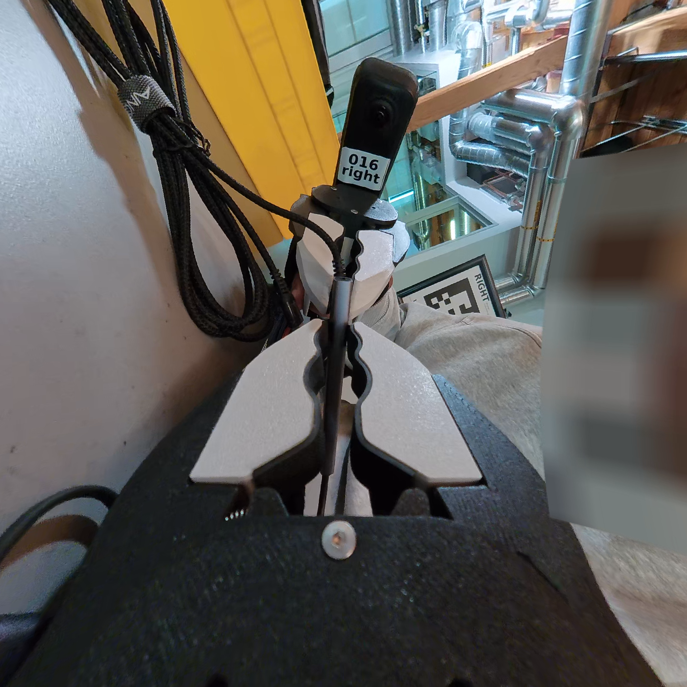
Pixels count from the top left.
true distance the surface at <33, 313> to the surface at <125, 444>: 4.0 cm
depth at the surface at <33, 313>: 7.0 cm
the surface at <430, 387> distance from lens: 8.8 cm
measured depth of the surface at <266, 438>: 7.3 cm
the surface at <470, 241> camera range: 312.3 cm
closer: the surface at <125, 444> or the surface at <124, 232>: The surface at <125, 444>
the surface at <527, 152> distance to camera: 255.8 cm
